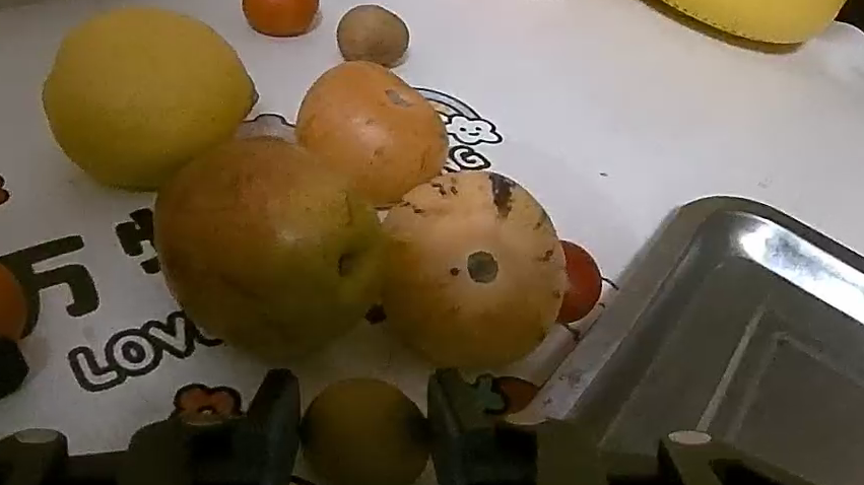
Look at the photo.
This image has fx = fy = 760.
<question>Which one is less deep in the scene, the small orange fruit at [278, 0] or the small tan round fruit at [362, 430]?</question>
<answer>The small tan round fruit</answer>
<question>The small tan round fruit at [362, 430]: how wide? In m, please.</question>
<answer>About 0.028 m</answer>
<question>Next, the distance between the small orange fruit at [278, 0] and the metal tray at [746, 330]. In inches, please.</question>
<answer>About 8.9 in</answer>
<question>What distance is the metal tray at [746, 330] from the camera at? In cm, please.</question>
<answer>About 23.1 cm</answer>
